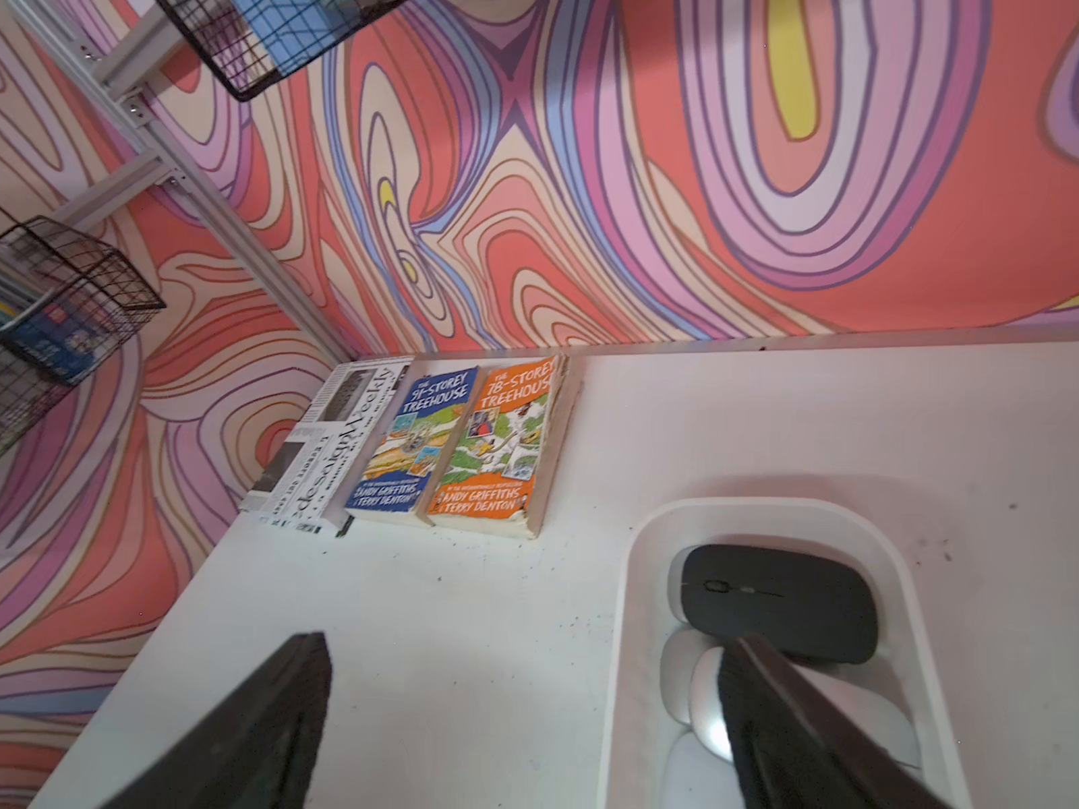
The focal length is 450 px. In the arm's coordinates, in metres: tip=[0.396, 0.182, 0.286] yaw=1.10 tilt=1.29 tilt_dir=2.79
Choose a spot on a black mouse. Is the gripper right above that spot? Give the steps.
Black mouse: at (800, 599)
Where the gripper would land: below the image
Gap right in the image ≈ 0.086 m
Gap up in the image ≈ 0.093 m
Image right, in the arm's axes = (cos(yaw), sin(yaw)) = (cos(1.10), sin(1.10)) = (0.454, 0.891)
Image up, in the arm's axes = (-sin(yaw), cos(yaw)) = (-0.891, 0.454)
Move = gap right · image right + gap up · image up = 0.086 · (0.454, 0.891) + 0.093 · (-0.891, 0.454) = (-0.044, 0.119) m
Target = tip + move = (0.396, 0.182) + (-0.044, 0.119) = (0.352, 0.301) m
Distance to move = √((-0.044)² + 0.119²) = 0.127 m
Lined up (within 0.02 m)? 0.127 ≥ 0.02, so no
